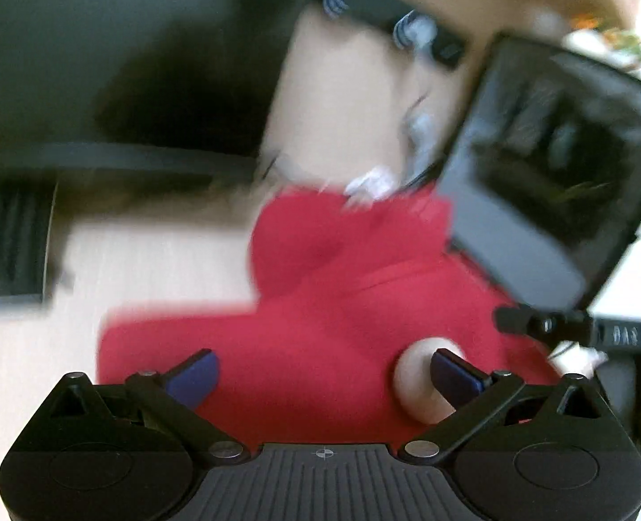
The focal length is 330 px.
Question: I need the actual distance from pixel (352, 121) to the dark monitor near (554, 175), not the on-screen one. Measure in centimetres. Answer in JSON.
Answer: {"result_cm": 33.4}

Question: Say the depth of pixel (352, 121). Measure in centimetres. Answer in JSON.
Answer: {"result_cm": 51.6}

Question: Depth estimate for pixel (192, 265), please. Measure in centimetres. Answer in JSON.
Answer: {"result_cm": 30.5}

Question: Pixel (474, 410) and the dark monitor near (554, 175): which is further from the camera? Answer in JSON.
Answer: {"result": "dark monitor near (554, 175)"}

Question: What depth would a depth sensor at the camera report for pixel (478, 220) (centimetres)? Answer in JSON.
Answer: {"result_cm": 50.4}

